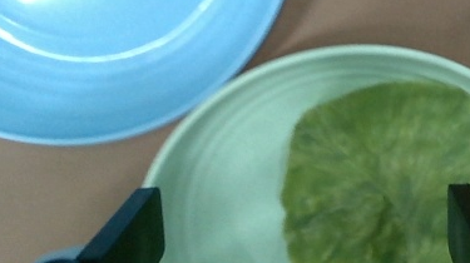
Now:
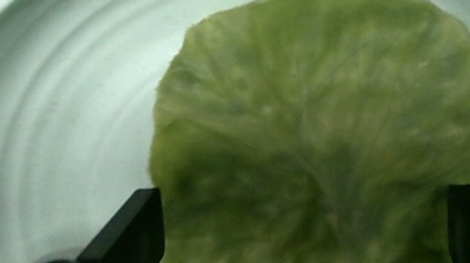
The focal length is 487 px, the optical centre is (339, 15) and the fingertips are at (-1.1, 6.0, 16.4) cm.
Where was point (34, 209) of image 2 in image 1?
[201, 220]
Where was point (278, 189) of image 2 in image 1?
[363, 204]
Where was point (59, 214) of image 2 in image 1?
[217, 223]
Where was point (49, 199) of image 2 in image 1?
[210, 215]
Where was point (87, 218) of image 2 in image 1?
[234, 224]
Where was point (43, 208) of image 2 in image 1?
[206, 219]
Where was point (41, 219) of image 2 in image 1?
[205, 226]
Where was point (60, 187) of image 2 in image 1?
[217, 207]
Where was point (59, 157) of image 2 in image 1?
[217, 187]
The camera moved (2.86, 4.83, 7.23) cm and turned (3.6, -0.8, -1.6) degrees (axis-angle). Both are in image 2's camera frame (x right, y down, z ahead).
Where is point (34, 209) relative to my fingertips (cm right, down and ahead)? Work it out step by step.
Same point in image 1: (201, 220)
Lens distortion: small
Without the rotation = (201, 220) rotated by (-3.6, 0.8, 1.6) degrees = (198, 252)
Parallax in x = 198 - 34 = 164 px
Pixels from centre = 198 - 339 = -141 px
Depth = (focal length * move right - pixels from centre * move ahead) / parallax = (487 * 2.86 - (-141) * 7.23) / 164 = (1392.82 - (-1019.43)) / 164 = 2412.25 / 164 = 14.7 cm
Right of the camera = (x - centre x) * depth / focal length = (34 - 339) * 14.7 / 487 = -9.2 cm
Down from the camera = (y - centre y) * depth / focal length = (209 - 15) * 14.7 / 487 = 5.9 cm
From the fingertips = (right, down, depth) - fingertips = (-9.2, 5.9, 14.7) - (-1.1, 6.0, 16.4) = (-8.1, -0.1, -1.7) cm
Between the fingers? no
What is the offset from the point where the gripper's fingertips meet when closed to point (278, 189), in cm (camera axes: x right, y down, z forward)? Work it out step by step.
Same point in image 1: (363, 204)
Lens distortion: small
Without the rotation = (363, 204) rotated by (-3.6, 0.8, 1.6) degrees = (365, 241)
Parallax in x = 365 - 278 = 87 px
Pixels from centre = 365 - 339 = 26 px
Depth = (focal length * move right - pixels from centre * move ahead) / parallax = (487 * 2.86 - 26 * 7.23) / 87 = (1392.82 - 187.98) / 87 = 1204.84 / 87 = 13.8 cm
Right of the camera = (x - centre x) * depth / focal length = (278 - 339) * 13.8 / 487 = -1.7 cm
Down from the camera = (y - centre y) * depth / focal length = (189 - 15) * 13.8 / 487 = 4.9 cm
From the fingertips = (right, down, depth) - fingertips = (-1.7, 4.9, 13.8) - (-1.1, 6.0, 16.4) = (-0.6, -1.1, -2.6) cm
Between the fingers? maybe
